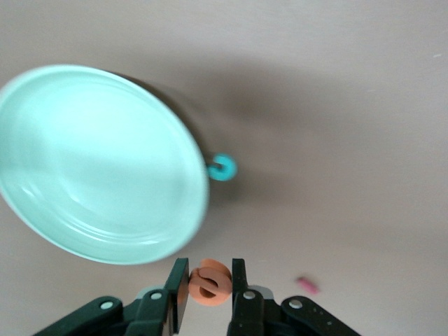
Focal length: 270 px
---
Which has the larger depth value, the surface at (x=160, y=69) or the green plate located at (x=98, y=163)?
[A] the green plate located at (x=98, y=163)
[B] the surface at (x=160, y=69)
A
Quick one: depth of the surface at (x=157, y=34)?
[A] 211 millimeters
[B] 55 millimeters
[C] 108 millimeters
A
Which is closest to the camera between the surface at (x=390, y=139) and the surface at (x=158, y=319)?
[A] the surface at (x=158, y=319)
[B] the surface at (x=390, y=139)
A
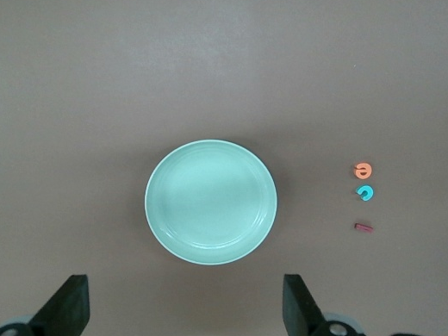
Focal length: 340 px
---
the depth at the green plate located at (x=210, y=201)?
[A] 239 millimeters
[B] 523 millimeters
B
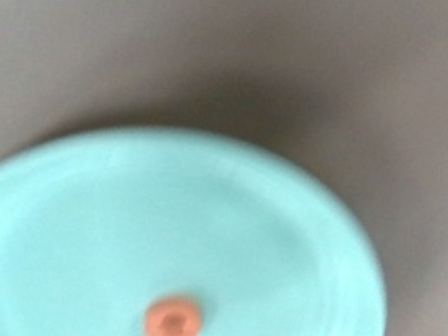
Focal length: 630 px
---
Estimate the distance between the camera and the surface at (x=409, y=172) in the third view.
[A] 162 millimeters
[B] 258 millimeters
B
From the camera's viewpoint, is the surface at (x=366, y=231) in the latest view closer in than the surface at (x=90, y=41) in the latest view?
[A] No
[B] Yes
A
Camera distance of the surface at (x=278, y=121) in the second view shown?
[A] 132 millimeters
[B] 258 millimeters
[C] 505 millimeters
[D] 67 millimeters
C
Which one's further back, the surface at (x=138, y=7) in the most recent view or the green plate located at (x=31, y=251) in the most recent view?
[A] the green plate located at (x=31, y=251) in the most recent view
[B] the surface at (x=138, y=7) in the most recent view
A
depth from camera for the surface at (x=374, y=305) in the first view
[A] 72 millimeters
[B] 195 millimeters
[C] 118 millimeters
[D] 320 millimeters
D
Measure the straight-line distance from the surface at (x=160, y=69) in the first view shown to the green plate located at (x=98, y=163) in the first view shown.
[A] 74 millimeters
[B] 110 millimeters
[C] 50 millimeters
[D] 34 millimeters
B
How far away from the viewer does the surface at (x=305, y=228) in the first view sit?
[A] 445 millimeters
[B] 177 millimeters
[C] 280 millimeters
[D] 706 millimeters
C
